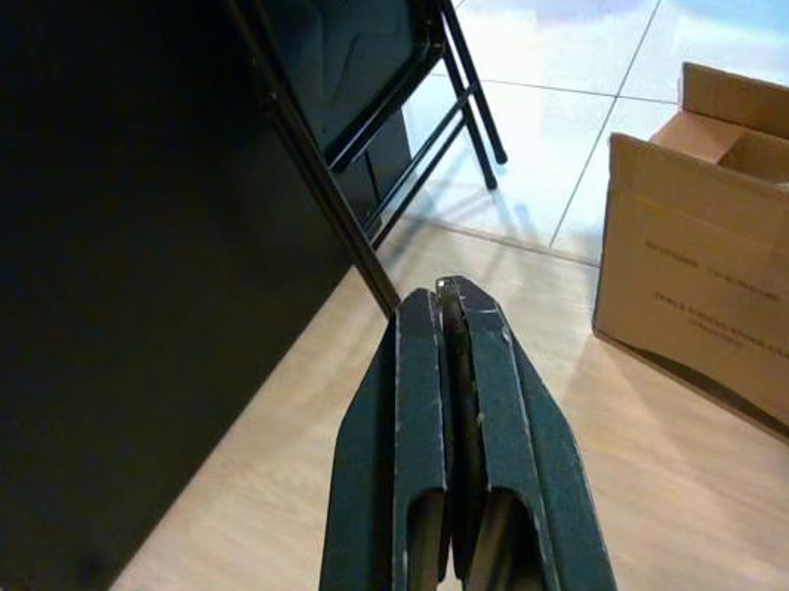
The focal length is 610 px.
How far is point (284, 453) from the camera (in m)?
0.898
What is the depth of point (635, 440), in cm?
80.9
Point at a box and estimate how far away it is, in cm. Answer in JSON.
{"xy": [736, 277], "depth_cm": 63.6}
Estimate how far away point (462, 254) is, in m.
1.088
